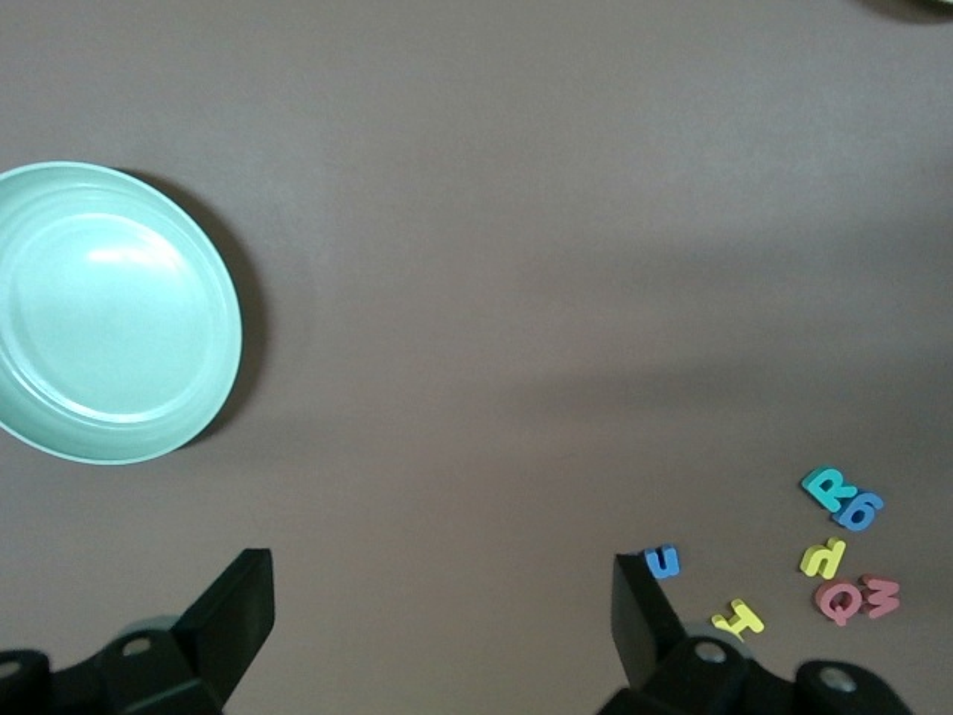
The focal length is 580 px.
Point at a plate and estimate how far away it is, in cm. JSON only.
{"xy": [121, 319], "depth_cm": 39.4}
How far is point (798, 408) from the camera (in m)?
0.42
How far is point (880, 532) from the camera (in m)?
0.45
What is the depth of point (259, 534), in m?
0.44
